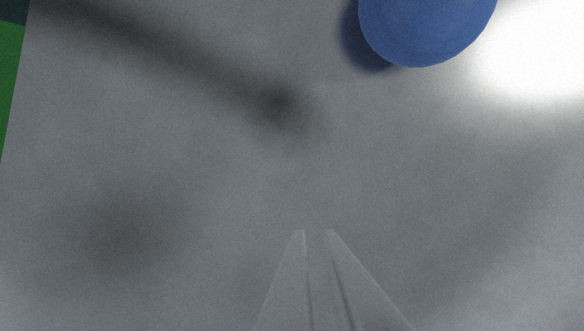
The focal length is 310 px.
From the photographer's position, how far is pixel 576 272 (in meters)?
0.235

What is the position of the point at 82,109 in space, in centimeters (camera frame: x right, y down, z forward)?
(-13.7, -3.6, 20.0)

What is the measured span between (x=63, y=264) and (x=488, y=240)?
31.4 cm

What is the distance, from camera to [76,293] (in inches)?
9.05

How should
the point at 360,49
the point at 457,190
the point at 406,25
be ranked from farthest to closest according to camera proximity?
the point at 457,190
the point at 360,49
the point at 406,25

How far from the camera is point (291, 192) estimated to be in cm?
21.6

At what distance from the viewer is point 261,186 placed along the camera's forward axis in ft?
0.704

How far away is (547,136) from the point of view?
21.1cm

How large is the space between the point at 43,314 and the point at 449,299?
312 mm

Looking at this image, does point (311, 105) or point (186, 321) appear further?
point (186, 321)

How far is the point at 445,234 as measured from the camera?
0.226 meters

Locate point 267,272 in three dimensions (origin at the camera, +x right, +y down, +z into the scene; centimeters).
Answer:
(-1.8, 8.0, 22.9)

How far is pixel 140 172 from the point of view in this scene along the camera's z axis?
21.0 cm

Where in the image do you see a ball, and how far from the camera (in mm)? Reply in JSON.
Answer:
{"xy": [422, 28], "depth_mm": 138}

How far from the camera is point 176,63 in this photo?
19.5 centimetres

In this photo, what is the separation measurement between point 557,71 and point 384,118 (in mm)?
117

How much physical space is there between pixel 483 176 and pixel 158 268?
24.5cm

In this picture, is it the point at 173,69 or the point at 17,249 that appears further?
the point at 17,249
